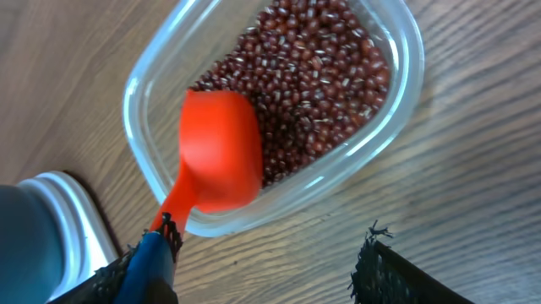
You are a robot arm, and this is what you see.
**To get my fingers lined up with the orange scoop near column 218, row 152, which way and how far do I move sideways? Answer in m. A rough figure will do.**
Left by 0.02 m.

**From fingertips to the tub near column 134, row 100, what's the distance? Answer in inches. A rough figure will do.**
5 in.

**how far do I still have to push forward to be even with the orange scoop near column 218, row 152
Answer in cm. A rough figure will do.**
4 cm.

